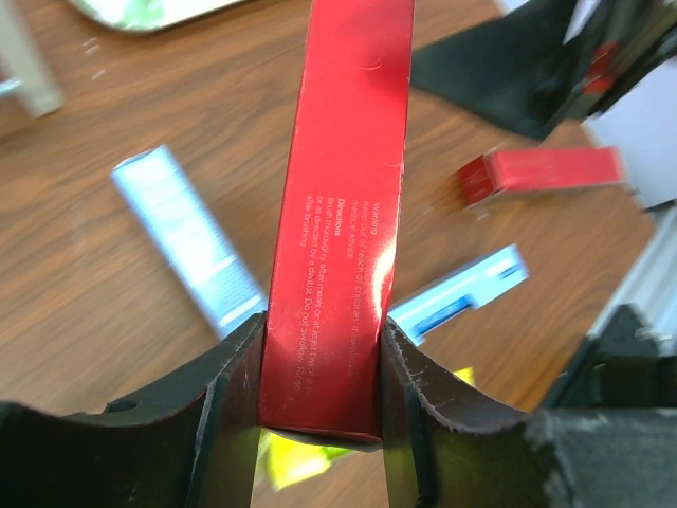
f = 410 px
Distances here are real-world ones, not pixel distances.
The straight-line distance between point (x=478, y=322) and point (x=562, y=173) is 168 mm.
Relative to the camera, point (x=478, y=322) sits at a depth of 374 mm.
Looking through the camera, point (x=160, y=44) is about 315 mm away.
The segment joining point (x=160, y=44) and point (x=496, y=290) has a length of 331 mm.
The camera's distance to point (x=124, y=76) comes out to 298 mm.
